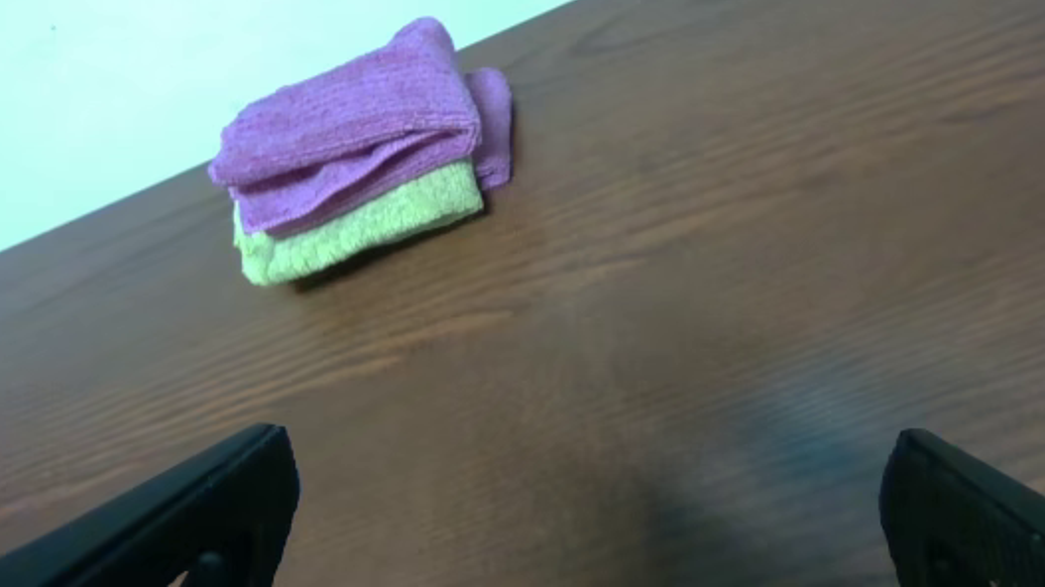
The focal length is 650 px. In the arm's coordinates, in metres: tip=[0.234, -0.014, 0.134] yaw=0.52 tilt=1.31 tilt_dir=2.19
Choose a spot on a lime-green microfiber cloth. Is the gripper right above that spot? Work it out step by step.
Lime-green microfiber cloth: pixel (439, 199)
Spot straight below the gripper: below the image
Error right in the image ≈ -0.129 m
Error up in the image ≈ 0.244 m
Image right, in the arm's axes = (cos(yaw), sin(yaw)) = (cos(0.52), sin(0.52)) = (0.868, 0.497)
Image up, in the arm's axes = (-sin(yaw), cos(yaw)) = (-0.497, 0.868)
Move = error right * image right + error up * image up = -0.129 * (0.868, 0.497) + 0.244 * (-0.497, 0.868) = (-0.233, 0.148) m
Target = tip + move = (0.234, -0.014) + (-0.233, 0.148) = (0.001, 0.134) m
Length of the move = sqrt((-0.233)^2 + 0.148^2) = 0.276 m
Lined up (within 0.02 m)? 0.276 >= 0.02, so no
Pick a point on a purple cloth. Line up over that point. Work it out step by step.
Purple cloth: pixel (359, 129)
Spot straight below the gripper: below the image
Error right in the image ≈ -0.153 m
Error up in the image ≈ 0.252 m
Image right, in the arm's axes = (cos(yaw), sin(yaw)) = (cos(0.52), sin(0.52)) = (0.868, 0.497)
Image up, in the arm's axes = (-sin(yaw), cos(yaw)) = (-0.497, 0.868)
Move = error right * image right + error up * image up = -0.153 * (0.868, 0.497) + 0.252 * (-0.497, 0.868) = (-0.258, 0.143) m
Target = tip + move = (0.234, -0.014) + (-0.258, 0.143) = (-0.024, 0.129) m
Length of the move = sqrt((-0.258)^2 + 0.143^2) = 0.295 m
Lined up already (within 0.02 m)? 0.295 >= 0.02, so no
